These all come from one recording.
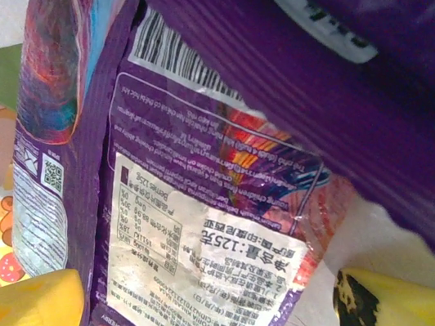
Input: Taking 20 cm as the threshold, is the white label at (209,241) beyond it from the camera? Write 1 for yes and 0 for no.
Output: 0
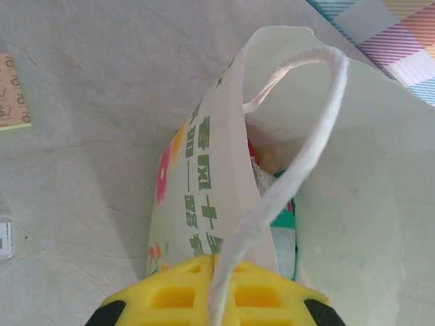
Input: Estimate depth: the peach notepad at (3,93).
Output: 28.0 cm
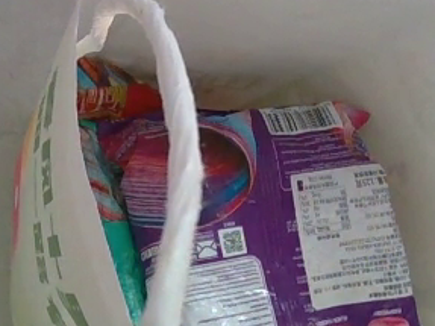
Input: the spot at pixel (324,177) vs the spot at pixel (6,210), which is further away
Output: The spot at pixel (6,210)
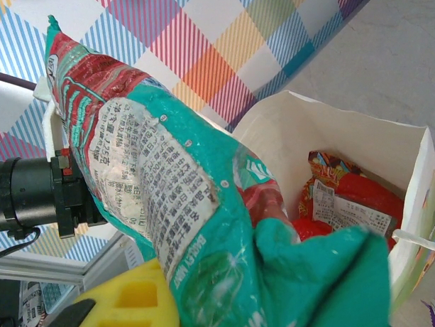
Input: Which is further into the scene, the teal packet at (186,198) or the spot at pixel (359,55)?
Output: The spot at pixel (359,55)
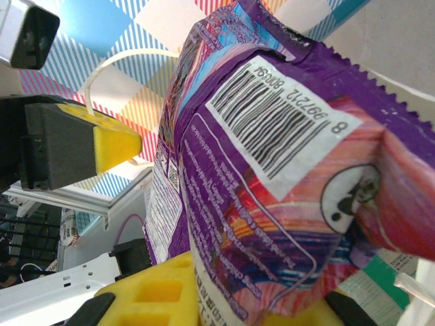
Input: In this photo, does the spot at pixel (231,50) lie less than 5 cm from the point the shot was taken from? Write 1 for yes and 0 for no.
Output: 0
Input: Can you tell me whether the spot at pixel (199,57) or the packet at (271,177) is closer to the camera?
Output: The packet at (271,177)
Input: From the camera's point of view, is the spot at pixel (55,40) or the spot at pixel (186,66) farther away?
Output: The spot at pixel (55,40)
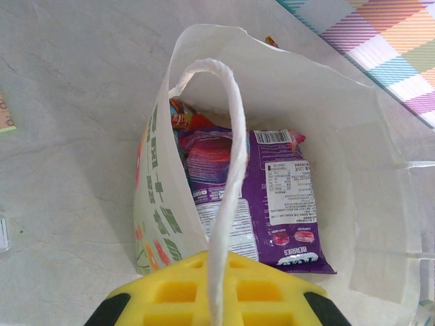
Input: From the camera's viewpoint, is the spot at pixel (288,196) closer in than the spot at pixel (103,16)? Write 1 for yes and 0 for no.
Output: 1
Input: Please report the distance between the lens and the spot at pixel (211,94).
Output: 25.9 cm
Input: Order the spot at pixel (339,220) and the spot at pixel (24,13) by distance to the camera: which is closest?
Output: The spot at pixel (339,220)
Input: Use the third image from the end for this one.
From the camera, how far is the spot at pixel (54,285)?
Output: 76.0 cm
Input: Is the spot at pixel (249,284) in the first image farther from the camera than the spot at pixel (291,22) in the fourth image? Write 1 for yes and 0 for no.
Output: 0
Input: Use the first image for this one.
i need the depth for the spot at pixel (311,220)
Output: 6.4 cm
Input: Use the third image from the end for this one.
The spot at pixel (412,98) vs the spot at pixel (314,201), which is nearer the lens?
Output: The spot at pixel (314,201)
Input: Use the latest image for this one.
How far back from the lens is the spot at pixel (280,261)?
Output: 24.0 cm
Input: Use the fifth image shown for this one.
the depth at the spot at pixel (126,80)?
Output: 50.4 cm
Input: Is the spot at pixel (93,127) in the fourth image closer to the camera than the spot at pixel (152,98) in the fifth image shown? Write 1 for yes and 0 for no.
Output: 1
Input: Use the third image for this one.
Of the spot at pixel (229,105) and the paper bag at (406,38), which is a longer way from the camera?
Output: The spot at pixel (229,105)
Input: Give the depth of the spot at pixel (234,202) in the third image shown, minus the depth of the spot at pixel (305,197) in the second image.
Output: -4.9 cm
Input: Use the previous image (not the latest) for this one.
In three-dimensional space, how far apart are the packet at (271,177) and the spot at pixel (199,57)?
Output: 4.9 cm
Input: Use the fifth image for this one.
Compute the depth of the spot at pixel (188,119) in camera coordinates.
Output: 7.1 cm
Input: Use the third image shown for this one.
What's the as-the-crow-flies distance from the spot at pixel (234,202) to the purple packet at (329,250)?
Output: 4.7 cm
